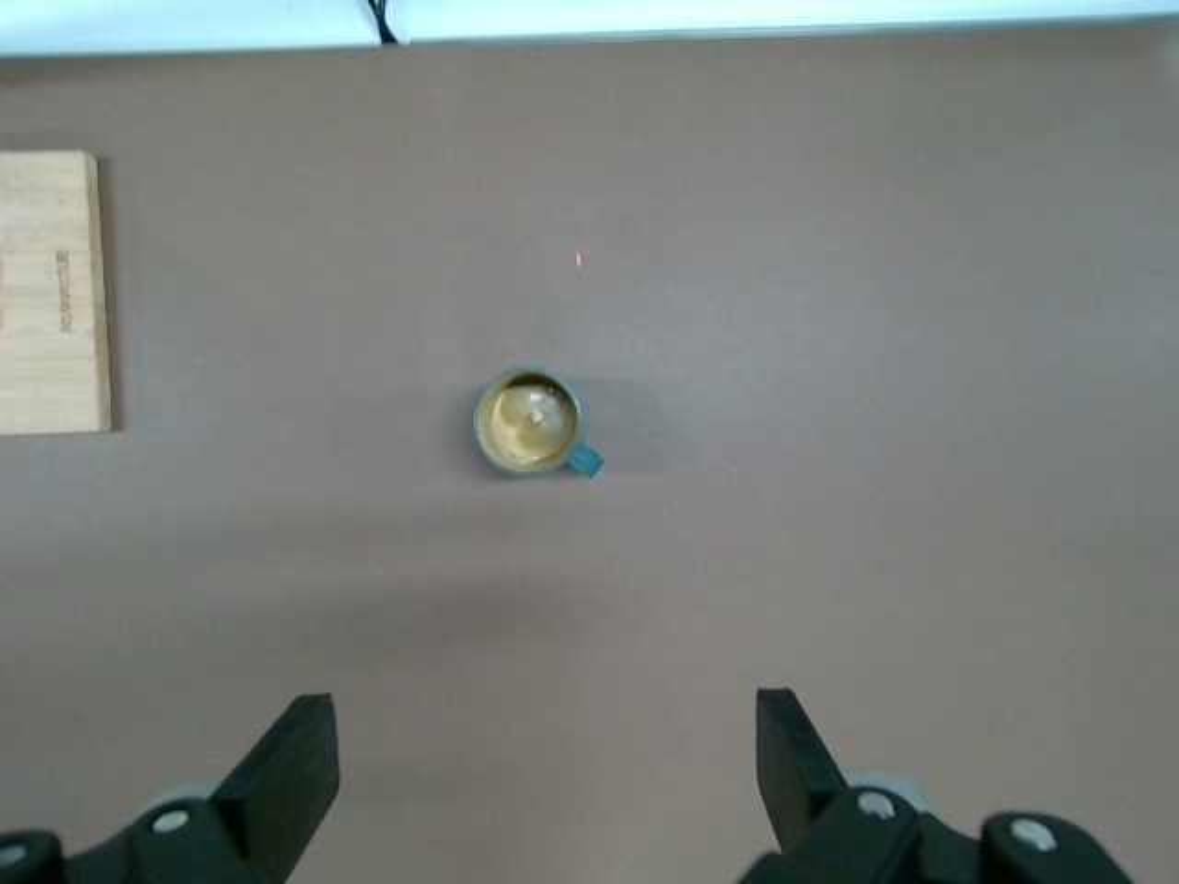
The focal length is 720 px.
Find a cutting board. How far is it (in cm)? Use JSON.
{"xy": [56, 376], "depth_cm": 60.6}
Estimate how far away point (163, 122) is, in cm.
61.0
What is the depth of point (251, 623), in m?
0.626
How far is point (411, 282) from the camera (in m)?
0.619
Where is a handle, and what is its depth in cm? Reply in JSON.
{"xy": [586, 461], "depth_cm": 60.8}
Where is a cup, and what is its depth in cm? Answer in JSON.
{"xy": [529, 418], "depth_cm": 62.4}
